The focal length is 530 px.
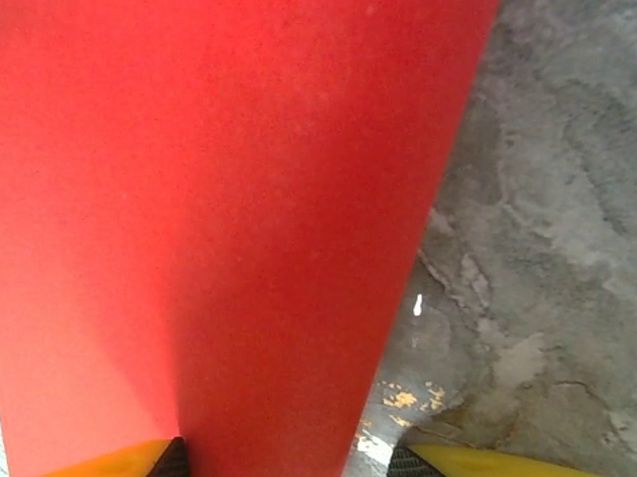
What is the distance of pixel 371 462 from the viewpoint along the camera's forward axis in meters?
0.092

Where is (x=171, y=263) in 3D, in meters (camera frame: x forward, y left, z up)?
(0.084, 0.024, -0.004)

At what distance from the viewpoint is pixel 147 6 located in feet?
0.228

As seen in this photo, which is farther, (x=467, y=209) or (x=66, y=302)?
(x=66, y=302)

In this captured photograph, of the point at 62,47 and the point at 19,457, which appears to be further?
the point at 19,457

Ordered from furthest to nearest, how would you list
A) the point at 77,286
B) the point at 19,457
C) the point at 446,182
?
the point at 19,457, the point at 77,286, the point at 446,182

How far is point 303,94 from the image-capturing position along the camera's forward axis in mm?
66

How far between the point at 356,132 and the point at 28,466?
0.131m

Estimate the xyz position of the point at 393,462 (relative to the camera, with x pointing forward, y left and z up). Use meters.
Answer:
(0.088, -0.013, -0.038)

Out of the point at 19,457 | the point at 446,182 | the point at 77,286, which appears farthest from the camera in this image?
the point at 19,457

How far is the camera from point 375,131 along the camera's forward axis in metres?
0.066

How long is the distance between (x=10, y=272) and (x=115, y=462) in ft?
0.164

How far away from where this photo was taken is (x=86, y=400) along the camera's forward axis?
4.30 inches

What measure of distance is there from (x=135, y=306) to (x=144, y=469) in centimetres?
2.9

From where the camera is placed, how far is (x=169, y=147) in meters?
0.077

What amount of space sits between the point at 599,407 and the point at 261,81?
0.063 meters

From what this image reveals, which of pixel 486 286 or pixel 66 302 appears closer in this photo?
pixel 486 286

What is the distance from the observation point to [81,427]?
11.4cm

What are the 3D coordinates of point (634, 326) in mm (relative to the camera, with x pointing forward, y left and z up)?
(66, -39, -11)

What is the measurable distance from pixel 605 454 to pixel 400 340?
33 millimetres

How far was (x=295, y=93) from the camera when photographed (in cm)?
6.7

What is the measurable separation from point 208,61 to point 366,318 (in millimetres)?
42

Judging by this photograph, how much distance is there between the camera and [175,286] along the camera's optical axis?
0.086m
